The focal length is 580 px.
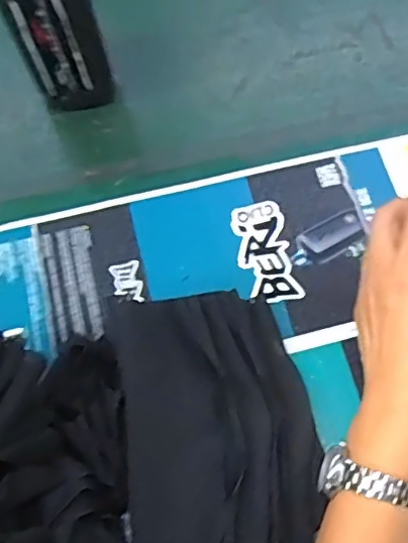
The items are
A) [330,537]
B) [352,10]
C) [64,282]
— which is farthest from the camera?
[352,10]

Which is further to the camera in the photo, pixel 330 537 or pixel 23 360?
pixel 23 360

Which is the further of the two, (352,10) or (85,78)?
(352,10)

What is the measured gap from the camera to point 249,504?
0.333 m

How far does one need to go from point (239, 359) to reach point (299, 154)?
0.618 ft

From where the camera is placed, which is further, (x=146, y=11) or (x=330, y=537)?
(x=146, y=11)

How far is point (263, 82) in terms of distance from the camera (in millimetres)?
523

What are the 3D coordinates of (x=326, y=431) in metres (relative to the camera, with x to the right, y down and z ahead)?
(0.082, 0.108, 0.374)

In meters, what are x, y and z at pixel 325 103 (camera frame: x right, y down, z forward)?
(0.104, -0.140, 0.497)

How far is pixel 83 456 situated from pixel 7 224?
198 mm

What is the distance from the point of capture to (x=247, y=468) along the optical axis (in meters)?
0.337

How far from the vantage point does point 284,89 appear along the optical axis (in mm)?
516

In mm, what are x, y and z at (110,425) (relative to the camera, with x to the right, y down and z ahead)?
(-57, 96, 359)

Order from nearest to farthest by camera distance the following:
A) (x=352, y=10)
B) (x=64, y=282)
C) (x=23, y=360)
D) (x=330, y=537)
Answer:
(x=330, y=537), (x=23, y=360), (x=64, y=282), (x=352, y=10)

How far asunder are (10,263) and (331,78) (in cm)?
30.8

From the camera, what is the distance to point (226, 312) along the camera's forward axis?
389mm

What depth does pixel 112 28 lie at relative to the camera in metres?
0.573

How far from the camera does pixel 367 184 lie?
0.454 meters

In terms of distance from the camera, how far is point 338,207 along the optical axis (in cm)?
45.1

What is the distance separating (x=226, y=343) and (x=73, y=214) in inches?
6.63

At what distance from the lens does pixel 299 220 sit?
1.475 ft

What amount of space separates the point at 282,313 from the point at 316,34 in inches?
10.97

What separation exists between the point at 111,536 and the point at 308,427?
0.136m
